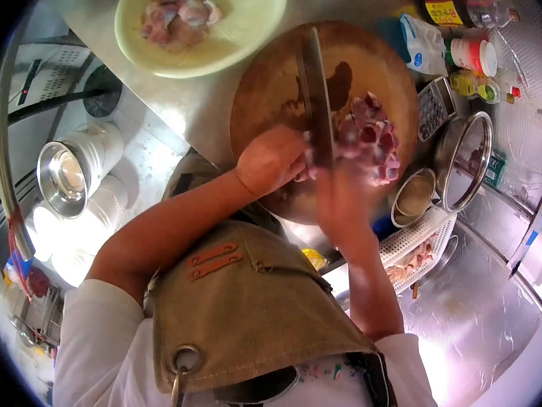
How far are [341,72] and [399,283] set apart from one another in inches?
30.37

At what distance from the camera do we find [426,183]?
497mm

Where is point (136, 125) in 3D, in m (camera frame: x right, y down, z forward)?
(-0.718, -0.401, 0.874)

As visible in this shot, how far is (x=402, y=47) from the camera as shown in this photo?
0.920 feet

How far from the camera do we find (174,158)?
1080 mm

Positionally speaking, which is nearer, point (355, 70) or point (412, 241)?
point (355, 70)

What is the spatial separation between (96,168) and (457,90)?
4.460 ft

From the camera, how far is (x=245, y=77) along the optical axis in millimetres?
271

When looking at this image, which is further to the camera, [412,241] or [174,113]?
[412,241]

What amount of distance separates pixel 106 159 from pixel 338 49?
1.006m

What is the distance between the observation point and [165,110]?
0.322 m

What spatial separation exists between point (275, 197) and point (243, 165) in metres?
0.115

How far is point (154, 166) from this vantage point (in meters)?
1.090

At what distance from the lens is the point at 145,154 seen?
1.009 meters

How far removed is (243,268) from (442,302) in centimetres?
168.8

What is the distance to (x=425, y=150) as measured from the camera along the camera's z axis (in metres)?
0.476

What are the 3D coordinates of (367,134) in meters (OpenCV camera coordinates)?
(0.161, -0.115, 0.311)

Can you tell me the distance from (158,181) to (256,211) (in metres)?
1.060

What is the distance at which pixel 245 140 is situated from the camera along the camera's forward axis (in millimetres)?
327

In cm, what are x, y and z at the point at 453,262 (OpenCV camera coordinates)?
(130.1, 43.9, 102.5)
